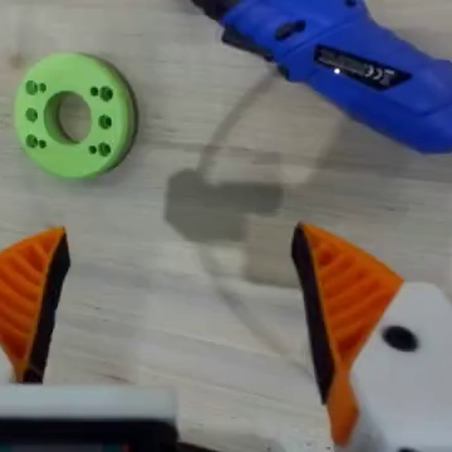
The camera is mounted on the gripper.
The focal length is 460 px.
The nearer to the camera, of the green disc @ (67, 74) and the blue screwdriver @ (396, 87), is the blue screwdriver.
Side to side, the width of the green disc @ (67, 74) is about 9.1 centimeters.
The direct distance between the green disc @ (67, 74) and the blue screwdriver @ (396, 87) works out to 21.1 centimeters.
